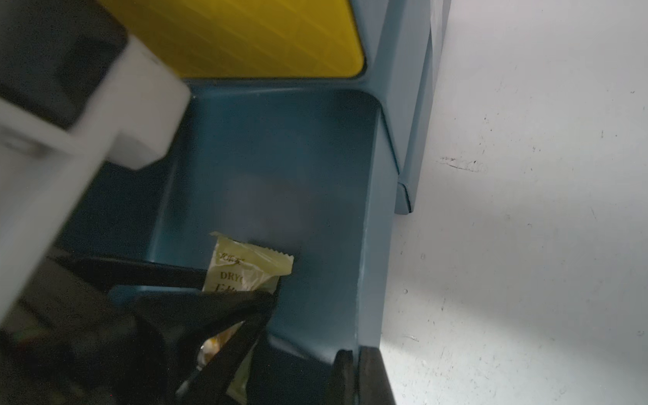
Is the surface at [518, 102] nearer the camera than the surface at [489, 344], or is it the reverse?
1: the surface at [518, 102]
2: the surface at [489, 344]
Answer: 2
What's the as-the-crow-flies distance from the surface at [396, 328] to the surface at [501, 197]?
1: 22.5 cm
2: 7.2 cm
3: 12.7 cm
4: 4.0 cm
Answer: 3
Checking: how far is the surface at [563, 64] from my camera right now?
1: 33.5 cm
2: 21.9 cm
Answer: 2
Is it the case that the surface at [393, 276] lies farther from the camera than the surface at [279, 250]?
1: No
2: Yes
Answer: 2
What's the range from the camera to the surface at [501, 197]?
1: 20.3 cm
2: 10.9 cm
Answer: 1
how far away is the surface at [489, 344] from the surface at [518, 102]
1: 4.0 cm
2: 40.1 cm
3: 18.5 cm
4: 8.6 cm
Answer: 3
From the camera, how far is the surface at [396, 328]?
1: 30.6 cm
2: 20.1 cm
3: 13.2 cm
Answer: 2
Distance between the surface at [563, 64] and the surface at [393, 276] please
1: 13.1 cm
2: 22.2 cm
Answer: 2
